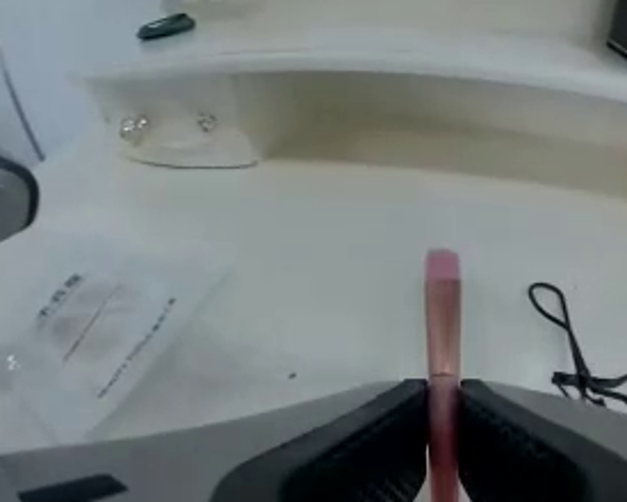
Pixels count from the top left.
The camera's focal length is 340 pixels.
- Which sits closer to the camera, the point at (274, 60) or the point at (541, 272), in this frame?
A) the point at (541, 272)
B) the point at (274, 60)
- A)
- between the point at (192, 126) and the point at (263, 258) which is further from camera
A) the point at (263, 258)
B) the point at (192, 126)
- B)
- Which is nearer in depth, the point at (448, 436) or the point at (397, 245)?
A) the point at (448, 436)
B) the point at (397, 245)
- A)
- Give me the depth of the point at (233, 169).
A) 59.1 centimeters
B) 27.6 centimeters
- B)
